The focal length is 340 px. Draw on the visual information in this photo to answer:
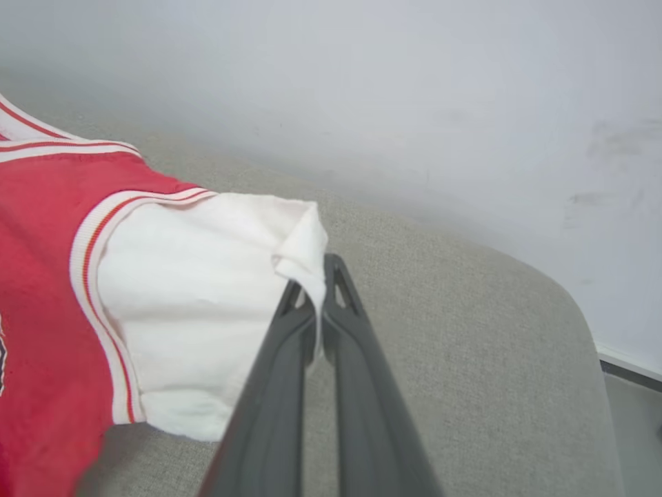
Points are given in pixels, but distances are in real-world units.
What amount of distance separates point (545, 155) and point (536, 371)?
275 mm

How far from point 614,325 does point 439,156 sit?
485 millimetres

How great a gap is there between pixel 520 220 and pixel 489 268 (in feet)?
0.61

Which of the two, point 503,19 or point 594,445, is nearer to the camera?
point 594,445

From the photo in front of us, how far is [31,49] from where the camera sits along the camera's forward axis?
51.8 centimetres

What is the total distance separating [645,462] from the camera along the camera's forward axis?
635mm

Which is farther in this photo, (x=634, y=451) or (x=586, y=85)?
(x=634, y=451)

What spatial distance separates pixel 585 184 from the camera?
0.44 meters

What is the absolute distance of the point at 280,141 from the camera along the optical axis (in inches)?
20.64

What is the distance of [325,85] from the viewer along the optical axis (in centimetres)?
44.1

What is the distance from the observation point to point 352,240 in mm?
348

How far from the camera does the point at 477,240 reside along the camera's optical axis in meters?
0.56

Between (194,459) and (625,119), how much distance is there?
0.53 m

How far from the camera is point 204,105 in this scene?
20.15 inches

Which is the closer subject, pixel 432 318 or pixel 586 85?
pixel 432 318

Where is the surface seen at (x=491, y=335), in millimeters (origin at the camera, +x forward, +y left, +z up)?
(317, -149, -81)

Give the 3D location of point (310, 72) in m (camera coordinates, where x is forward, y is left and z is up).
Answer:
(0.433, 0.027, 0.231)

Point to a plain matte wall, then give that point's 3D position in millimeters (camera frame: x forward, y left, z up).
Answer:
[429,83], at (407, -119, 200)
